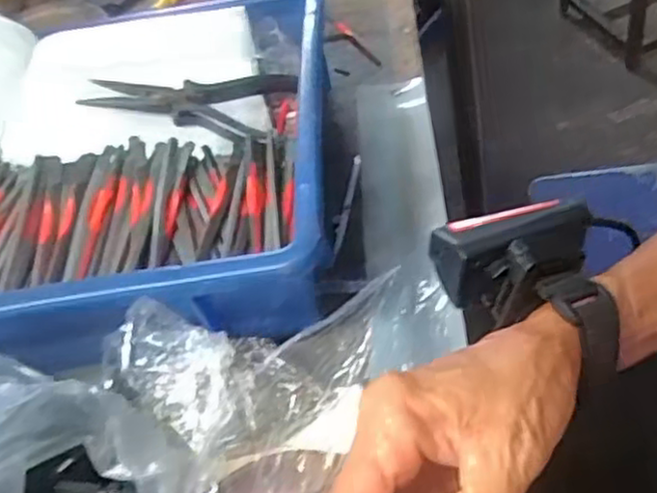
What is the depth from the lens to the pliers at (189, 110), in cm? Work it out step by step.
Edges: (79, 104), (297, 95)
Actual size across the view ≈ 15.5 cm
Size in the image = sqrt((297 - 79)^2 + (104 - 95)^2) = 218 px
Focal length ≈ 700 px
Distance from the camera = focal length * actual size / size in the image = 700 * 15.5 / 218 = 49.8 cm
